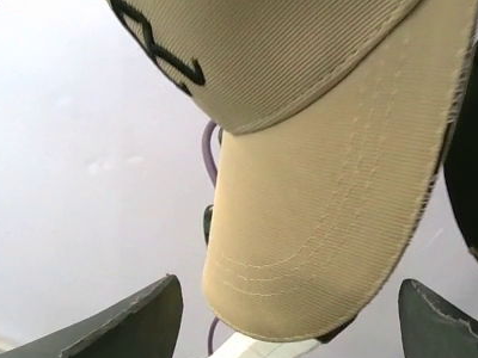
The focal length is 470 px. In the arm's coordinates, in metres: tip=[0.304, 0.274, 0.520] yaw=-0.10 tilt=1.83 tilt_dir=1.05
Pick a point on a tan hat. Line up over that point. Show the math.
Tan hat: pixel (324, 49)
Spot straight below the gripper: (303, 294)
Error right in the picture ≈ 0.065 m
Error up in the picture ≈ -0.005 m, ignoring height (the point only appears above the landing spot because of the viewpoint)
Picture right, in the arm's axes = (cos(yaw), sin(yaw)) = (cos(-0.10), sin(-0.10)) = (0.995, -0.100)
Picture up, in the arm's axes = (-sin(yaw), cos(yaw)) = (0.100, 0.995)
Move = error right × picture right + error up × picture up = 0.065 × (0.995, -0.100) + (-0.005) × (0.100, 0.995) = (0.064, -0.011) m
Target = tip + move = (0.304, 0.274) + (0.064, -0.011) = (0.368, 0.263) m
Length of the move = √(0.064² + (-0.011)²) = 0.065 m
Lined up before the move (within 0.02 m)? 0.065 ≥ 0.02, so no
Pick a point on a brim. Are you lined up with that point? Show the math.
Brim: pixel (324, 191)
Spot straight below the gripper: (303, 294)
Error right in the picture ≈ 0.032 m
Error up in the picture ≈ -0.001 m
Picture right, in the arm's axes = (cos(yaw), sin(yaw)) = (cos(-0.10), sin(-0.10)) = (0.995, -0.100)
Picture up, in the arm's axes = (-sin(yaw), cos(yaw)) = (0.100, 0.995)
Move = error right × picture right + error up × picture up = 0.032 × (0.995, -0.100) + (-0.001) × (0.100, 0.995) = (0.032, -0.004) m
Target = tip + move = (0.304, 0.274) + (0.032, -0.004) = (0.336, 0.270) m
Length of the move = √(0.032² + (-0.004)²) = 0.032 m
Lined up (within 0.02 m)? 0.032 ≥ 0.02, so no
